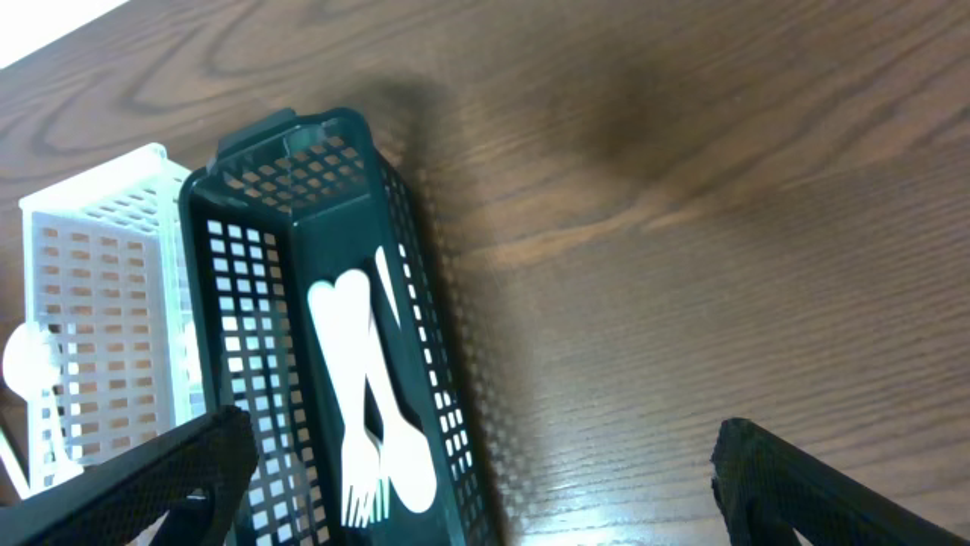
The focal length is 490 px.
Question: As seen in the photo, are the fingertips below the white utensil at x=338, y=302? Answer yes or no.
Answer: Yes.

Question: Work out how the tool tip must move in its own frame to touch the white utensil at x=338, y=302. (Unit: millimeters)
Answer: 96 millimeters left, then 84 millimeters down, then 216 millimeters forward.

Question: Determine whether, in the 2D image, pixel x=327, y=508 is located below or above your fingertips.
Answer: Below.

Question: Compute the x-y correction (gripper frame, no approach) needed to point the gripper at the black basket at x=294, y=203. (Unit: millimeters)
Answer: 127 millimeters left, then 26 millimeters down.

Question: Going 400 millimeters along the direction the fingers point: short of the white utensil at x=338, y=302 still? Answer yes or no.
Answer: No.

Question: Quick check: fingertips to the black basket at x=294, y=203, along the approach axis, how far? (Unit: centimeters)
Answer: Approximately 24.9 centimeters.

